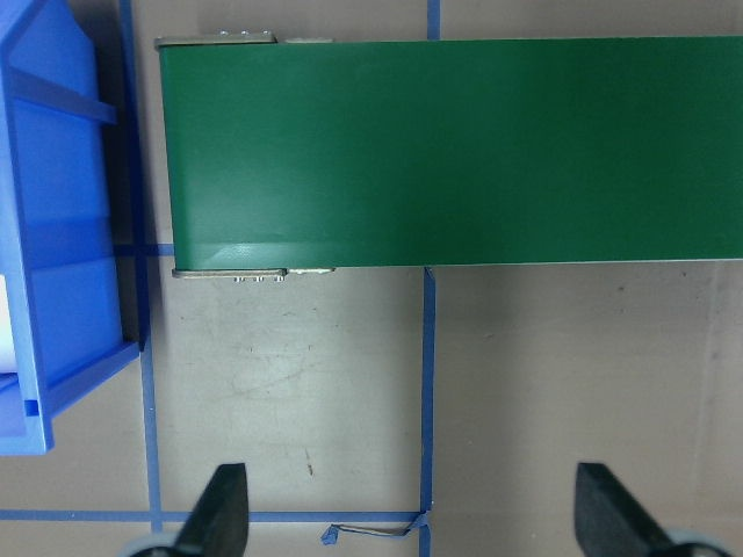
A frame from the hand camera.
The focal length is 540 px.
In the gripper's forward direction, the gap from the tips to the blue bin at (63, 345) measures 20.0 centimetres.
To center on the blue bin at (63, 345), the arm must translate left.
